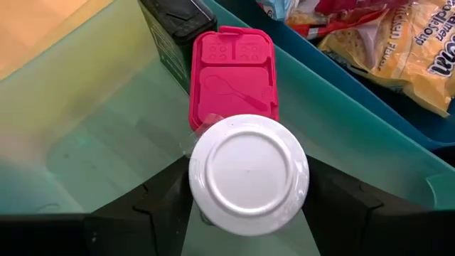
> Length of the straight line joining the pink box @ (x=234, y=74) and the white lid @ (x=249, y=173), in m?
0.070 m
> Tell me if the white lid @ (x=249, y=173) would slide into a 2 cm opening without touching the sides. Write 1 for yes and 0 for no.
0
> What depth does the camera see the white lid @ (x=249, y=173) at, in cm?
7.8 cm
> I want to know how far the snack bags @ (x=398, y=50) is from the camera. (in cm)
17.3 cm
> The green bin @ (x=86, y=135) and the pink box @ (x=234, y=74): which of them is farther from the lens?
The green bin
